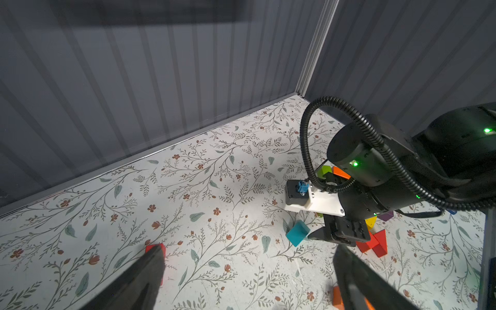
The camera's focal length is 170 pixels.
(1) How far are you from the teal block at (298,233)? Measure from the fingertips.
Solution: 32 centimetres
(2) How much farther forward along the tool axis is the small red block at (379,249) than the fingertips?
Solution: 18 centimetres
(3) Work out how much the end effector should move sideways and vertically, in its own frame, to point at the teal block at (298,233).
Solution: right 11 centimetres, down 22 centimetres
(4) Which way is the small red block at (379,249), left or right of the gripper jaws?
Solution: right
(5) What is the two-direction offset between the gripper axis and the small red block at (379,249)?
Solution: right 28 centimetres, down 25 centimetres
